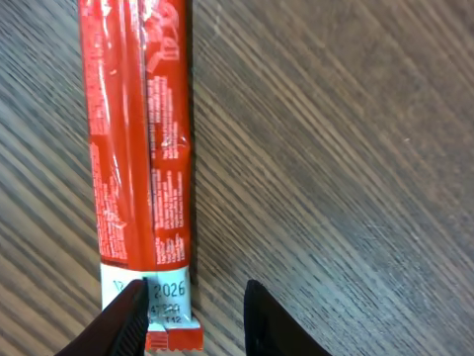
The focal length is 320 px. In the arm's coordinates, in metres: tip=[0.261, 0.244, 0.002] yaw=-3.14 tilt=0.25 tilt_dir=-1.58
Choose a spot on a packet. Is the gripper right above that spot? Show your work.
Packet: at (134, 148)
Spot straight below the gripper: (194, 282)
Gap right in the image ≈ -0.018 m
Gap up in the image ≈ 0.043 m
Image right, in the arm's axes = (cos(yaw), sin(yaw)) = (cos(-3.14), sin(-3.14)) = (-1.000, -0.002)
Image up, in the arm's axes = (-sin(yaw), cos(yaw)) = (0.002, -1.000)
Move = gap right × image right + gap up × image up = -0.018 × (-1.000, -0.002) + 0.043 × (0.002, -1.000) = (0.018, -0.043) m
Goal = tip + move = (0.261, 0.244) + (0.018, -0.043) = (0.279, 0.201) m
Distance to move = √(0.018² + (-0.043)²) = 0.047 m
Lined up (within 0.02 m)? 0.047 ≥ 0.02, so no
